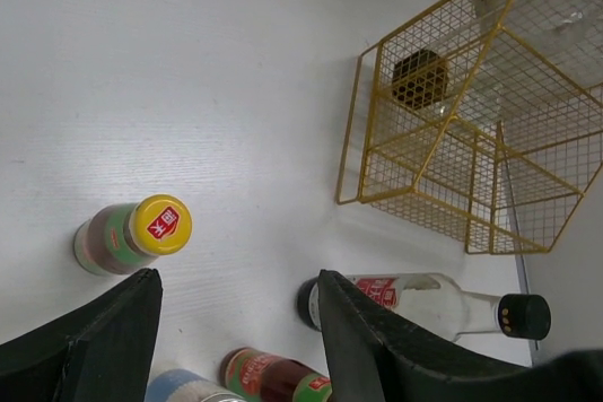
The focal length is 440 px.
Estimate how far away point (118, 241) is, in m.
0.268
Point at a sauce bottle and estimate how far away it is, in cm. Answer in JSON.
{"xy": [294, 393], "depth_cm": 34.2}
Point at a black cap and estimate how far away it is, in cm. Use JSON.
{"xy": [522, 314], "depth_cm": 29.6}
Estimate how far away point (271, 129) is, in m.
0.506
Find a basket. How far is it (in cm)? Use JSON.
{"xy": [474, 183], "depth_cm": 67.7}
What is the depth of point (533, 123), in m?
0.650
